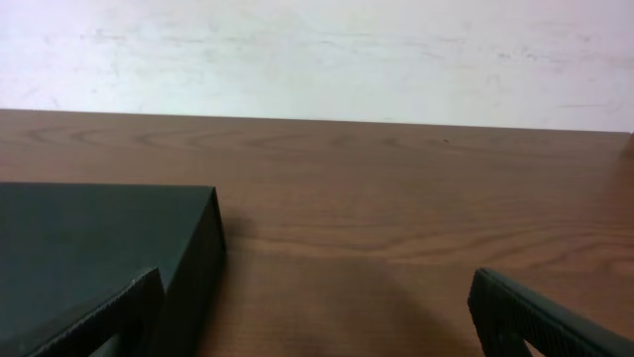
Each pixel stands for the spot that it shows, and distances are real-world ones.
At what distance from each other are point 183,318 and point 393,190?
294mm

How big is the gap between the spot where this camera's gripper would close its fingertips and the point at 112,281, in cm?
16.8

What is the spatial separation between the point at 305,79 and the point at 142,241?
41.3 cm

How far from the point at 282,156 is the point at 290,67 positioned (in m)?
0.165

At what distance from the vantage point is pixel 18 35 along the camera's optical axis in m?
0.556

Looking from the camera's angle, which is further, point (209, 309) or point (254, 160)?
point (254, 160)

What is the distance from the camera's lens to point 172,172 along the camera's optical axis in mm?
457

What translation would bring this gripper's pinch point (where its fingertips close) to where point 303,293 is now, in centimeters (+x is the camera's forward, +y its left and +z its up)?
(19.8, 0.9, -7.1)

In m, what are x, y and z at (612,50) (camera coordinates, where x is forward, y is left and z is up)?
(0.510, -0.478, 0.203)

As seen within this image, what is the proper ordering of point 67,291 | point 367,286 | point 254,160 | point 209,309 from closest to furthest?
point 67,291 → point 209,309 → point 367,286 → point 254,160

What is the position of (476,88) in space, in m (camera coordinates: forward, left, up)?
(0.556, -0.283, 0.153)

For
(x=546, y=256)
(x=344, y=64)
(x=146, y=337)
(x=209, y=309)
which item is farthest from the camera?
(x=344, y=64)

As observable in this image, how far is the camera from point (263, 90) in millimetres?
581

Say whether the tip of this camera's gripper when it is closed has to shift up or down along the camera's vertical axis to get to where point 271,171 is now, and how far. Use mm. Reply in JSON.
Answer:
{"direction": "up", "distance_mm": 43}

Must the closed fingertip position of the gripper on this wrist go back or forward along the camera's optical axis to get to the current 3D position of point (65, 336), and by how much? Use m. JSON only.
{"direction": "back", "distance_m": 0.035}

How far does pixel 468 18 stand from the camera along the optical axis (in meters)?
0.496

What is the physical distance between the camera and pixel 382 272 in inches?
12.38

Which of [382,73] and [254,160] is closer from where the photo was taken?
[254,160]

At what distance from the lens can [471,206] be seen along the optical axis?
403 millimetres

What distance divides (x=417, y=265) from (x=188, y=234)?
0.219 meters

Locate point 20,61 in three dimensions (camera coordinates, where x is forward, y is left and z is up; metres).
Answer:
(0.582, 0.536, 0.210)

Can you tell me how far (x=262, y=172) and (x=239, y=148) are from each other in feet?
0.267

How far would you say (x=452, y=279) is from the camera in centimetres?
30.8

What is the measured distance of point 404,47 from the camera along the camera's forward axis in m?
0.524

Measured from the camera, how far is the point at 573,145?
1.799 ft

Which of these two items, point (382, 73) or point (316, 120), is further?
point (316, 120)

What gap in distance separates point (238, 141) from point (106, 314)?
1.578 feet
